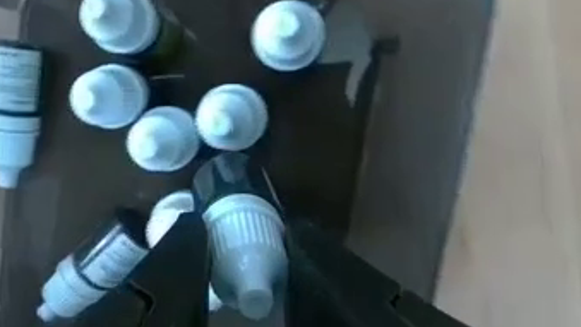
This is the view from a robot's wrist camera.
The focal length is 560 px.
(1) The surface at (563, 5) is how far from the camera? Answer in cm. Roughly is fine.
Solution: approximately 17 cm
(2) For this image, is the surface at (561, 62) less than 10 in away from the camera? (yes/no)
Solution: yes
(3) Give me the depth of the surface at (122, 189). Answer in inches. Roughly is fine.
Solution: approximately 7 in
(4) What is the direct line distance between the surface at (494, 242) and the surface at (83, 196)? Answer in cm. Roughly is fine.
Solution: approximately 14 cm
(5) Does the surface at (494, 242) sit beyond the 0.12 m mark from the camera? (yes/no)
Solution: yes
